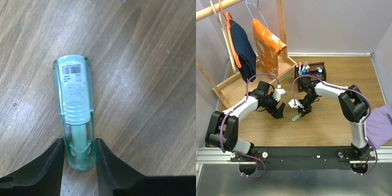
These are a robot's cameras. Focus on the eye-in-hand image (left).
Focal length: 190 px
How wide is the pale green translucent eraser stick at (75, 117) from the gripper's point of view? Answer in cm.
2.5 cm
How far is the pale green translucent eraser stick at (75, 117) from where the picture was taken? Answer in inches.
5.4 in
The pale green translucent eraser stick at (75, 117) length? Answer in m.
0.087 m
